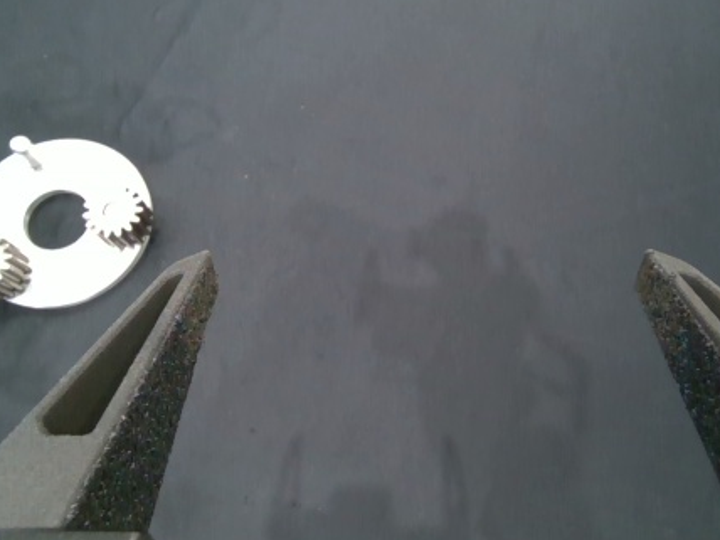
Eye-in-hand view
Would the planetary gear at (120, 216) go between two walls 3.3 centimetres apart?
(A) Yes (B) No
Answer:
(B) No
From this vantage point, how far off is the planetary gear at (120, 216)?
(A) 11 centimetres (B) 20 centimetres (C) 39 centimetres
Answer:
(C) 39 centimetres
